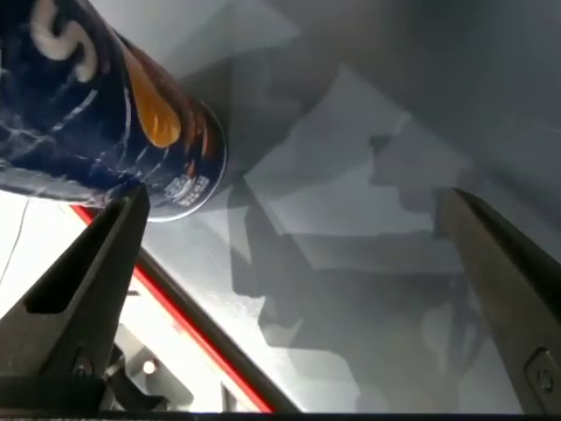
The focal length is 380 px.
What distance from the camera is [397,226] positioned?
0.203 metres

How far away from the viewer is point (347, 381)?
0.627ft

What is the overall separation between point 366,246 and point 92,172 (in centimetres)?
14.0

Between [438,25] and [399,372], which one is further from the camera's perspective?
[438,25]

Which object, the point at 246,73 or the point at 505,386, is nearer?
the point at 505,386

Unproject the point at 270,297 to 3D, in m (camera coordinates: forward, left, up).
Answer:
(0.201, 0.005, -0.046)

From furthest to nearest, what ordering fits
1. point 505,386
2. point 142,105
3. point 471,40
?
point 471,40, point 505,386, point 142,105

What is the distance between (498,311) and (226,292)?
0.136 m

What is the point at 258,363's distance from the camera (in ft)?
0.642

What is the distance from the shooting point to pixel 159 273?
0.207 m

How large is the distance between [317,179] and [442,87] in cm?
8.8

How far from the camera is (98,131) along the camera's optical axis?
0.321 ft

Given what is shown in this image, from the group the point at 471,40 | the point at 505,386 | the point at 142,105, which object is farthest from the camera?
the point at 471,40

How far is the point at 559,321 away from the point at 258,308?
0.144 meters

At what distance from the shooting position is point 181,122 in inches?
5.71

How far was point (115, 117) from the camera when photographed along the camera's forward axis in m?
0.101

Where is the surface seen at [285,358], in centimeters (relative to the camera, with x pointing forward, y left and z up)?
(19.5, -0.3, -7.6)

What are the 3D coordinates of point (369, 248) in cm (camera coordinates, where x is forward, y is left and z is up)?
(20.2, -4.7, -2.0)

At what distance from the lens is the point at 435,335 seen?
192 mm

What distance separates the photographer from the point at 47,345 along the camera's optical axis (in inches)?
2.65

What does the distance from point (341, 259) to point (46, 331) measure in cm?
15.2

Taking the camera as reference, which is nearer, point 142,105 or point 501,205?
point 142,105

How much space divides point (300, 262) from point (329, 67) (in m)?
0.113
